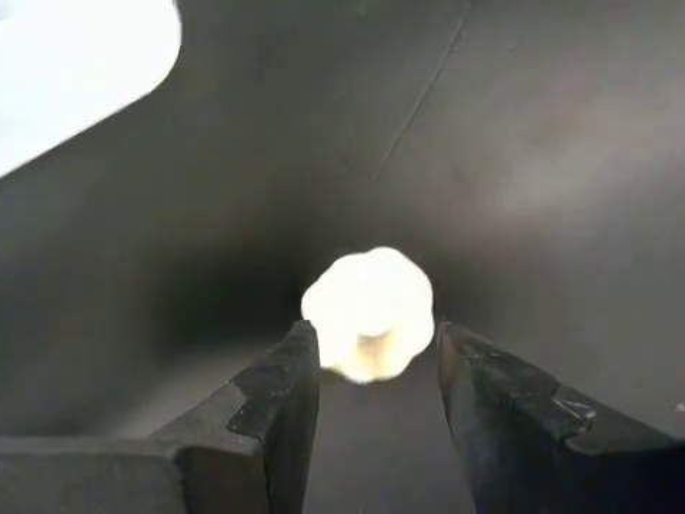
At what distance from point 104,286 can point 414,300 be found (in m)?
0.094

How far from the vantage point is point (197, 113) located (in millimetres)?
137

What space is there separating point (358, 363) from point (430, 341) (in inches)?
1.21

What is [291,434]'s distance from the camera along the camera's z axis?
0.075 m

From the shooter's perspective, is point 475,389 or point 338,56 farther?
point 338,56

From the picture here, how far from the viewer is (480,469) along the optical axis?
3.19 inches

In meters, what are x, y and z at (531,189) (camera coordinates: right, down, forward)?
(0.060, -0.022, 0.147)

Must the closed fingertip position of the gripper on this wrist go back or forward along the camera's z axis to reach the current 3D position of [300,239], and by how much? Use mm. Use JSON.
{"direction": "forward", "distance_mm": 34}

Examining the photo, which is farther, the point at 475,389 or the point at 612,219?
the point at 612,219

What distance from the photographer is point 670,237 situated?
0.152 m

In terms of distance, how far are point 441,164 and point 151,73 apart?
0.090 metres

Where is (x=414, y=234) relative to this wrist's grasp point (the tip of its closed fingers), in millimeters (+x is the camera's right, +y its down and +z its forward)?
(14, -27, 36)

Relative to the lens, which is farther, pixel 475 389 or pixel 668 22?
pixel 668 22

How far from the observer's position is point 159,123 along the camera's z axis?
0.136 meters

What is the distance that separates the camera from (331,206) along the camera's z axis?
0.143 m

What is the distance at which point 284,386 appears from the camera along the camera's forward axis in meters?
0.072

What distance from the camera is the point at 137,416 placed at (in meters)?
0.145

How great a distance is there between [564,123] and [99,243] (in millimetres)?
149

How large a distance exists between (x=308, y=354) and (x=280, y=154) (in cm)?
7.3

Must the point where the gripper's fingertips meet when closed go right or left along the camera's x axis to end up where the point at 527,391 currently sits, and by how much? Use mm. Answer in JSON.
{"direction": "right", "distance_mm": 19}

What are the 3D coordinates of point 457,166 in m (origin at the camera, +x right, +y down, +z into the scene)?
(0.036, -0.028, 0.144)

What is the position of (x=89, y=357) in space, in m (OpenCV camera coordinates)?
(-0.079, 0.031, 0.142)

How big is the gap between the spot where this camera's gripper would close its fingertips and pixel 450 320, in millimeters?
48

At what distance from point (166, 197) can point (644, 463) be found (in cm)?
13.1

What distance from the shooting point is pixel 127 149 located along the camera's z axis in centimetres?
13.6
